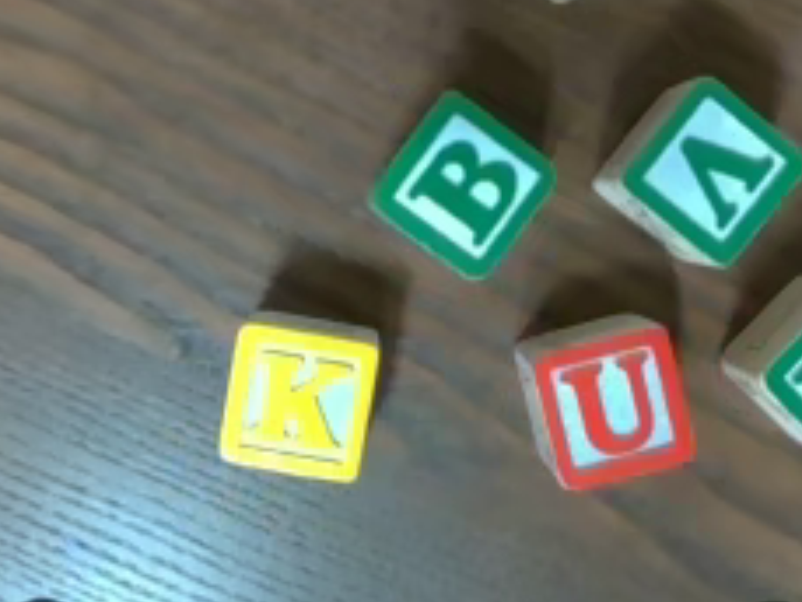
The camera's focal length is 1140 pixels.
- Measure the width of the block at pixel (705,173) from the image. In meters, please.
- 0.033 meters
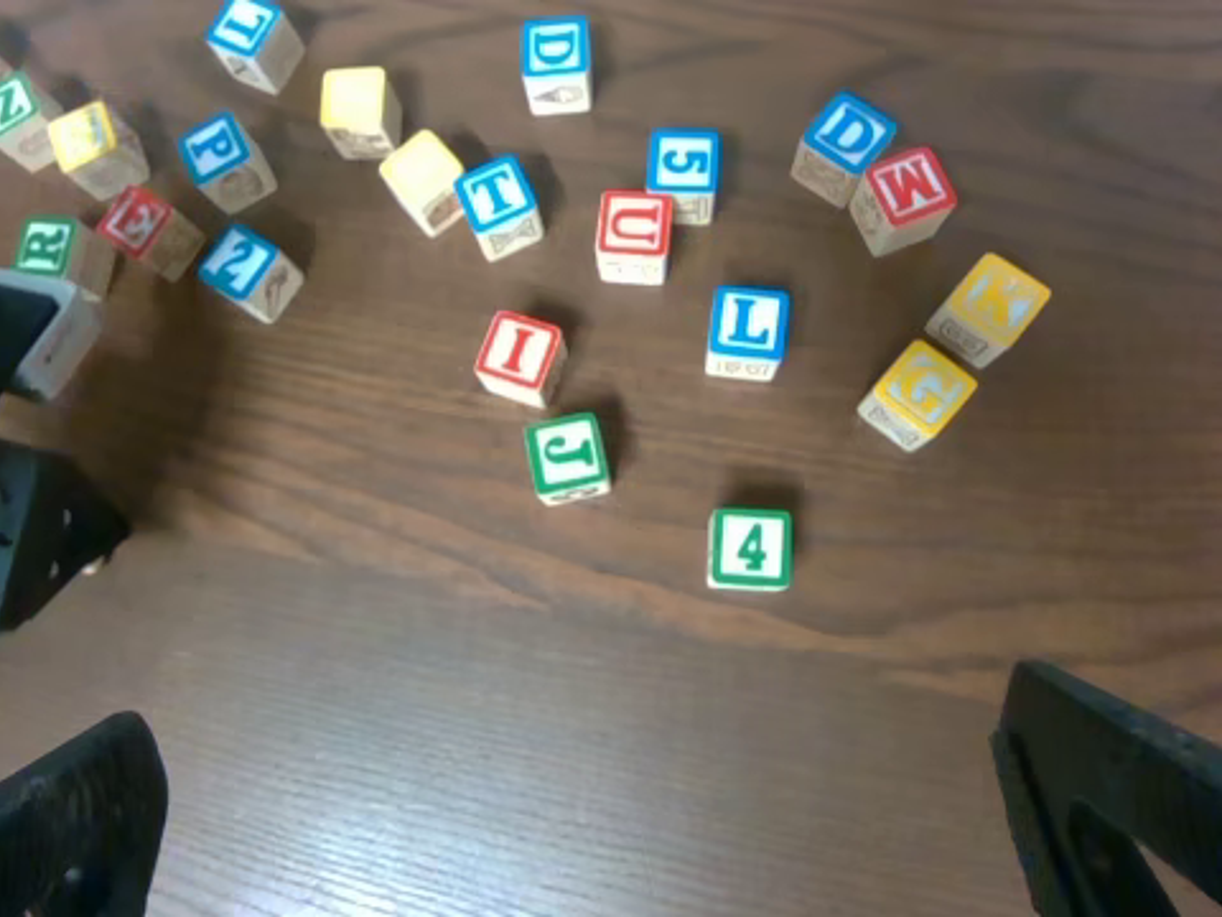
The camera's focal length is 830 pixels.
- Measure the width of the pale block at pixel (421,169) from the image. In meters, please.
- 0.040 meters
